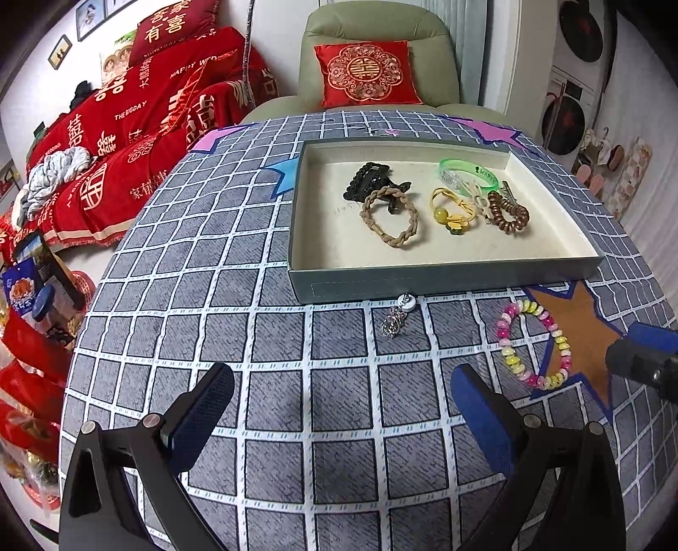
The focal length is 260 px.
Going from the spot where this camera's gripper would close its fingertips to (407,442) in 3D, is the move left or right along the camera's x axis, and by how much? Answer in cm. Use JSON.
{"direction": "right", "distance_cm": 3.6}

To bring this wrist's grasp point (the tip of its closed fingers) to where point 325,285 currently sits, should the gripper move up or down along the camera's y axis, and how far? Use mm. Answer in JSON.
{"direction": "up", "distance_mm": 37}

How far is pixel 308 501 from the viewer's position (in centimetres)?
10.6

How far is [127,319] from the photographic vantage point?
176mm

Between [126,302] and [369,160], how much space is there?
319mm

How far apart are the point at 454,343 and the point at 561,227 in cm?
21.8

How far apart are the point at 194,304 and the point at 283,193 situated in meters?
0.155

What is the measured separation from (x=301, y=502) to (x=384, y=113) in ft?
2.014

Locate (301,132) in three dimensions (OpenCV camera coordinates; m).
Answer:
(-0.070, -0.268, 0.384)

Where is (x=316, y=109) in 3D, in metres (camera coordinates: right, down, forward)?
(-0.098, -0.682, 0.818)

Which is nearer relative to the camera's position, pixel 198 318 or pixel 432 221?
pixel 198 318

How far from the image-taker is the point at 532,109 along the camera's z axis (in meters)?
0.838

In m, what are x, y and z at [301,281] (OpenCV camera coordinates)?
(-0.025, -0.005, 0.160)

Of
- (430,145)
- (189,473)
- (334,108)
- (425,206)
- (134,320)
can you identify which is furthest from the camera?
(334,108)

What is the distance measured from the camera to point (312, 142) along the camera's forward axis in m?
0.281

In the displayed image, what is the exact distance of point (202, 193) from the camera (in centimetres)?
28.8

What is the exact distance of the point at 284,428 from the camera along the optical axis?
0.132 m

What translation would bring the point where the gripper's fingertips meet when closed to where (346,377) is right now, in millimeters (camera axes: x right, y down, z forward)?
(3, 17, 19)

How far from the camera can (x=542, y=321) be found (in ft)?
0.531

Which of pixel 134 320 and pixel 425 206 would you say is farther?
pixel 425 206

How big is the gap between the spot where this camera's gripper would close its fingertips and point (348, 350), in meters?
0.029

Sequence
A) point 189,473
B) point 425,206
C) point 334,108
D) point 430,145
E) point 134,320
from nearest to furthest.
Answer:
point 189,473
point 134,320
point 425,206
point 430,145
point 334,108

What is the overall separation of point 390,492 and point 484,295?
0.152 metres

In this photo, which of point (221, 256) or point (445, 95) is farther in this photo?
point (445, 95)

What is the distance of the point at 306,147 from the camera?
0.281 metres

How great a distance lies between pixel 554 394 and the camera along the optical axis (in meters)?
0.128

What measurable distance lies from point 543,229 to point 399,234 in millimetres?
182
